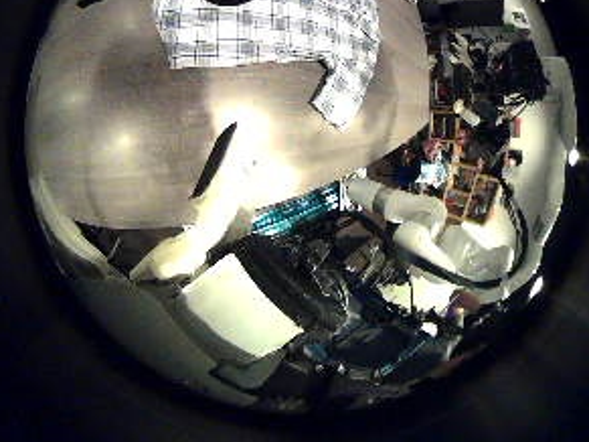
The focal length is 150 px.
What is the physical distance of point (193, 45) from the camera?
0.295 feet

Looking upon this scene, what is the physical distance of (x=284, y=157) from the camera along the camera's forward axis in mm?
270

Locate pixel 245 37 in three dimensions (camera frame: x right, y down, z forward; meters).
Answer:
(-0.086, -0.253, 0.107)

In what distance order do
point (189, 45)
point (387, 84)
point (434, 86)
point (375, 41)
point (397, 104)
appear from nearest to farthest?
point (189, 45), point (375, 41), point (387, 84), point (397, 104), point (434, 86)

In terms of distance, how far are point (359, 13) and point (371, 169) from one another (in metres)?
1.693

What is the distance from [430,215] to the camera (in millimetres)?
303

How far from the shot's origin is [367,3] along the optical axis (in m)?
0.078

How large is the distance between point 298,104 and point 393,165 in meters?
2.228

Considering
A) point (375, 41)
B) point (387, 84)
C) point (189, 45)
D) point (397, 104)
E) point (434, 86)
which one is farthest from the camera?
point (434, 86)

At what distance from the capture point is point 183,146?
189 millimetres

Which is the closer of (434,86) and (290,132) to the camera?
(290,132)

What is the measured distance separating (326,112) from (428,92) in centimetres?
73.4

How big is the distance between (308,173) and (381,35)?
0.480 m

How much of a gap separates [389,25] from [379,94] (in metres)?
0.293

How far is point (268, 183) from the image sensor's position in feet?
0.944

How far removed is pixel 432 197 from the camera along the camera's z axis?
0.325 metres

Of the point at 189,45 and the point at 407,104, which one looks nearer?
the point at 189,45

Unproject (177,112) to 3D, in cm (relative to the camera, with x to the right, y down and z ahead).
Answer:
(-18.1, -13.0, 15.3)

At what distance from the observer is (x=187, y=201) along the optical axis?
0.797 feet

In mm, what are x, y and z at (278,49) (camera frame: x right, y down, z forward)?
(-34, -258, 135)

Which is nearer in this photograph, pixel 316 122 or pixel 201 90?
pixel 201 90

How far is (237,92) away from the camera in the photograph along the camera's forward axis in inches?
6.63

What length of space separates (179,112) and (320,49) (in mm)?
286
